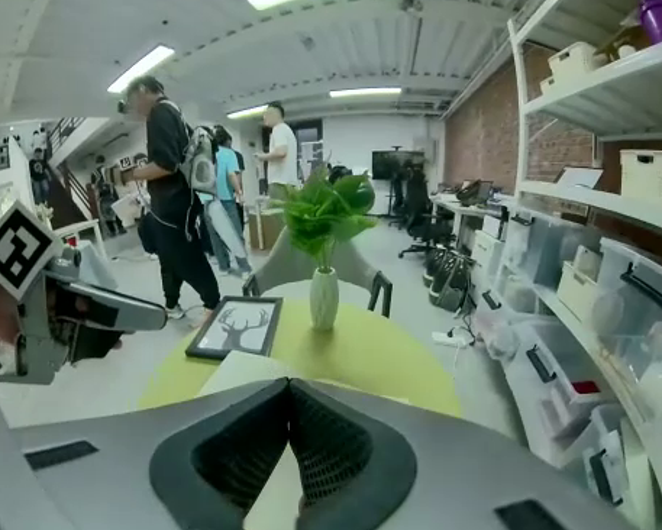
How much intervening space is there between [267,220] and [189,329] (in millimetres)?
1889

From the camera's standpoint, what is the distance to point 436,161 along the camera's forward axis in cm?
470.8

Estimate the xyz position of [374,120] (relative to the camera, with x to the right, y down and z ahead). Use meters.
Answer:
(1.092, -3.318, 4.648)

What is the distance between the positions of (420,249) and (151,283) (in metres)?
3.32

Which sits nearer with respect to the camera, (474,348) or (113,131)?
(474,348)

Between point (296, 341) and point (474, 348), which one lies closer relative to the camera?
point (296, 341)

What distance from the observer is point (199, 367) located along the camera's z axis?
30.9 centimetres

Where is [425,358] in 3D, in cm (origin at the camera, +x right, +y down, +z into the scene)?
(17.5, 16.6, 37.4)

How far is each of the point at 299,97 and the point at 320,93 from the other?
0.57 m

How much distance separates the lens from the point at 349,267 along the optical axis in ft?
3.04

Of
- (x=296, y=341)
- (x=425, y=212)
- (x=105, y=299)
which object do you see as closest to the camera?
(x=105, y=299)

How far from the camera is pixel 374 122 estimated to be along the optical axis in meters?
4.66

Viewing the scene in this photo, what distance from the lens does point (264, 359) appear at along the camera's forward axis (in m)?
0.32

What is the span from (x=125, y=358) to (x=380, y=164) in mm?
5502

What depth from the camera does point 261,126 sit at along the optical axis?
4.78 m

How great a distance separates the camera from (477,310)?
1262mm

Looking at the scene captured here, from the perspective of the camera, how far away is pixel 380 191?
526.0 centimetres
